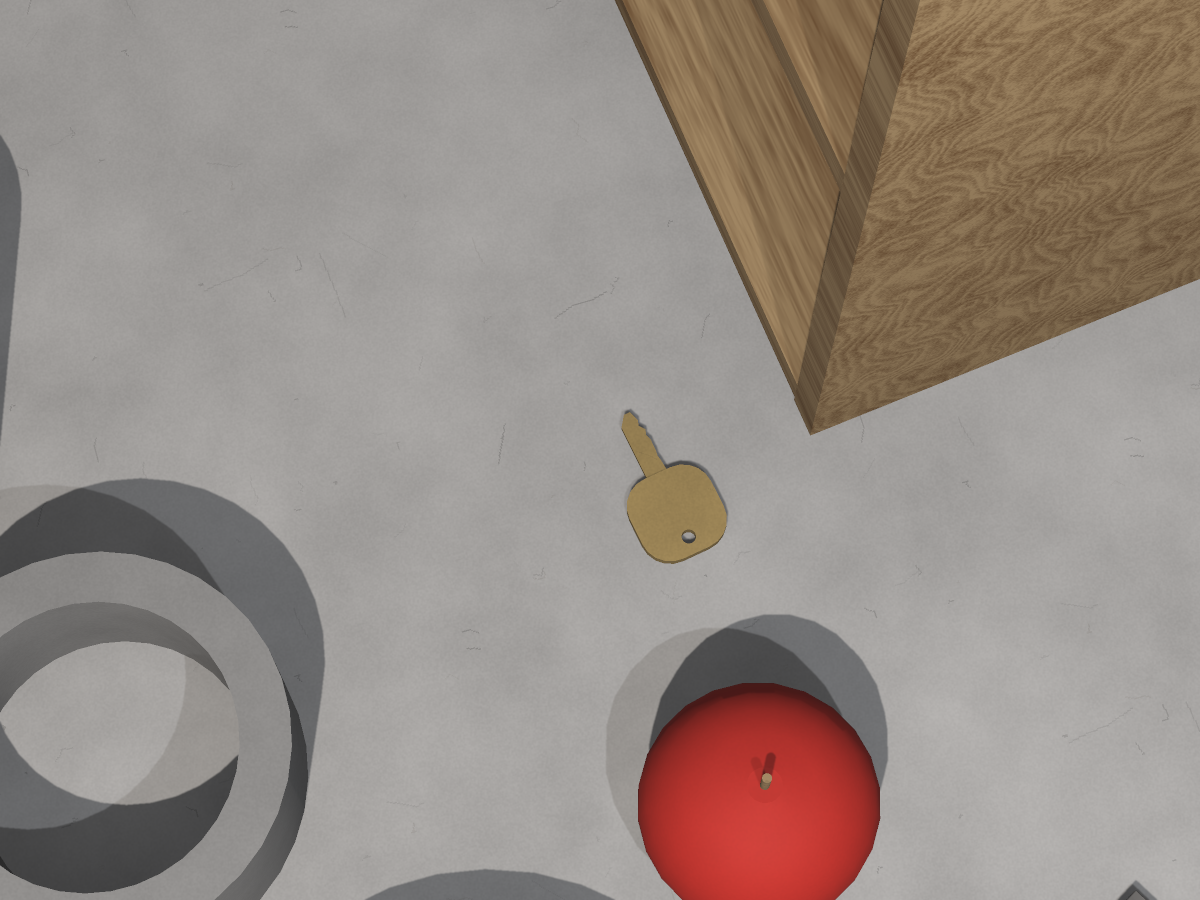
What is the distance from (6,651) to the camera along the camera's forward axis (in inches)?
31.67

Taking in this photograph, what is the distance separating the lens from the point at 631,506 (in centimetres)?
84.9

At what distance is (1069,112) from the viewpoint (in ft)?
2.22

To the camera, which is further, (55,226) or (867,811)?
(55,226)

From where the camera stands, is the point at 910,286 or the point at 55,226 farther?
the point at 55,226

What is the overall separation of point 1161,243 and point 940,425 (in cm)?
8.4

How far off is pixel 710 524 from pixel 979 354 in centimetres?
8.9

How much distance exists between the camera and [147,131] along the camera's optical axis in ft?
2.90

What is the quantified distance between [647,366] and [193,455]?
130mm

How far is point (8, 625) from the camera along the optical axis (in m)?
0.79

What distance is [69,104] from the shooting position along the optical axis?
884 millimetres

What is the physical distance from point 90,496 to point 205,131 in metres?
0.11

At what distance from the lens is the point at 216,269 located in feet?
2.86

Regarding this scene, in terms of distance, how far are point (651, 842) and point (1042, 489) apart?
15.8 centimetres

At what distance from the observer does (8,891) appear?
0.77m

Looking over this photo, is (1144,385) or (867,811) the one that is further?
(1144,385)

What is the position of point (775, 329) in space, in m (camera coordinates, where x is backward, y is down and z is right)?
(-0.854, -0.034, 0.049)

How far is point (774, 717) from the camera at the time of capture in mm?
781

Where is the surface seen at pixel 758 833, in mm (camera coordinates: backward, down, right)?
(-769, 97, 40)

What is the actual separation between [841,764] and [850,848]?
0.02 metres

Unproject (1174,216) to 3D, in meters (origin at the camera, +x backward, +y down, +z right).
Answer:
(-0.796, -0.061, 0.150)
